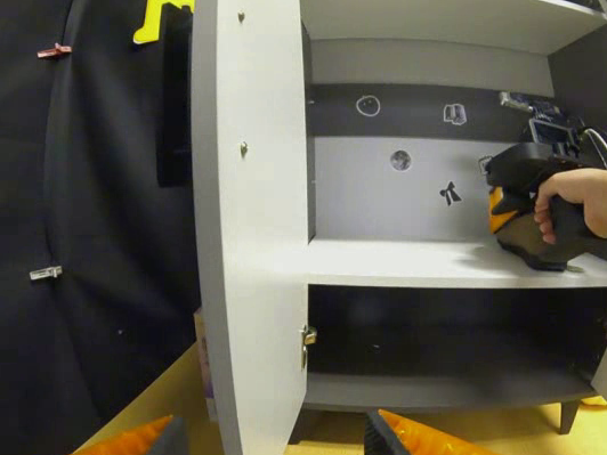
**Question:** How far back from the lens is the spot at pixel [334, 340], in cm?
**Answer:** 62.3 cm

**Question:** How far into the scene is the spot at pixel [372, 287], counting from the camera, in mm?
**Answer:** 693 mm

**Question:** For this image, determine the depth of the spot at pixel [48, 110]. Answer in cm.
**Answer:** 76.2 cm

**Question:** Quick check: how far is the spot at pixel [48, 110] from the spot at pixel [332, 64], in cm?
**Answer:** 74.5 cm

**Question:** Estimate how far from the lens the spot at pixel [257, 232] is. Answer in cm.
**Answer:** 24.2 cm

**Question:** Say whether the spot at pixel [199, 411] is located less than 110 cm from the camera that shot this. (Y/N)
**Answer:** Y

